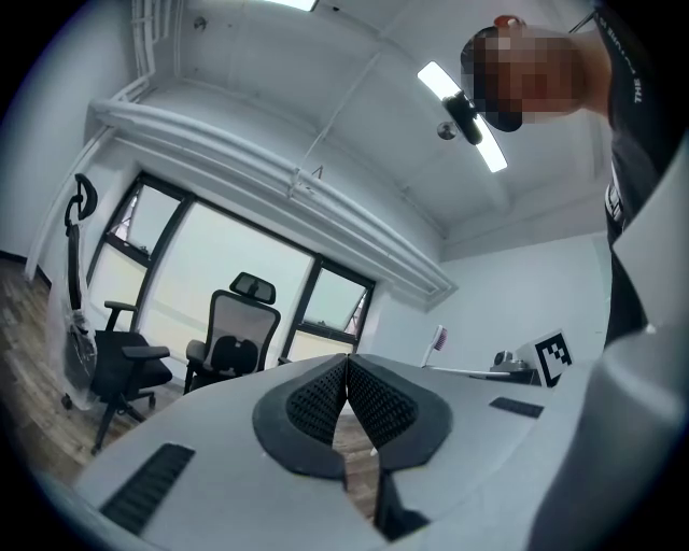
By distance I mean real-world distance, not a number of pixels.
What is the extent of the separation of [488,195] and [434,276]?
1.55 m

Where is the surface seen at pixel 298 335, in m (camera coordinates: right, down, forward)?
(-0.547, 0.706, 1.810)

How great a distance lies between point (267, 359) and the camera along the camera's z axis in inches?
64.14

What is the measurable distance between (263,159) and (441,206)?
8.701 feet

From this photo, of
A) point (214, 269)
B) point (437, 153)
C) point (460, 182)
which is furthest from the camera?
point (460, 182)

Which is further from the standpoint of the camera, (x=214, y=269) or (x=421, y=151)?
(x=421, y=151)

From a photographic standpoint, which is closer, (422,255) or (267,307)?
(267,307)

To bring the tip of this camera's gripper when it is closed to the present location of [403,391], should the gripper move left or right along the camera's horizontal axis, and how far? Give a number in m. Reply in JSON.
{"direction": "right", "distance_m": 0.019}

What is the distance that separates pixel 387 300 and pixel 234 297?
68.32 inches

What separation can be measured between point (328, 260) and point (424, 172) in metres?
1.87

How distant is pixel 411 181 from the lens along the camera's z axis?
214.5 cm

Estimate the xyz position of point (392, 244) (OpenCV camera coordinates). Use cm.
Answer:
(53.2, -34.7, 177.0)

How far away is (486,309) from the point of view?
1.70 m

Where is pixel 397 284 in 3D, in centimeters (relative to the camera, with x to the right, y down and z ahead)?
(75.1, 13.0, 224.8)

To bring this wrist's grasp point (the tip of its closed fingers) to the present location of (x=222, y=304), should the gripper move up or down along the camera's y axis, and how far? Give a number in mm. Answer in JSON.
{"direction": "down", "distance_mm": 142}

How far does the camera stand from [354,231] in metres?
1.69

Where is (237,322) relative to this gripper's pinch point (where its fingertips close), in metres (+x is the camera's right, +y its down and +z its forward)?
(-0.761, 0.275, 0.882)

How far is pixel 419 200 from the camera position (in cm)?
244.7

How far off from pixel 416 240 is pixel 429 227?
0.53 metres

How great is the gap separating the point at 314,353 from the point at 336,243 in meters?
1.35

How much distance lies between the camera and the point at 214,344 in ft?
2.71

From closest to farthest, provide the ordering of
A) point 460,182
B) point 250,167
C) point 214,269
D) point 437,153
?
point 250,167 → point 214,269 → point 437,153 → point 460,182

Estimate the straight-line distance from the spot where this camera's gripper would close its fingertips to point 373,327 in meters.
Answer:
2.04

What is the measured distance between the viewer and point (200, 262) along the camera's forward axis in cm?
140.2

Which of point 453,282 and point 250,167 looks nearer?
point 250,167

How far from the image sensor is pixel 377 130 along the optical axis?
163.8 cm

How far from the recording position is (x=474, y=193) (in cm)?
192.2
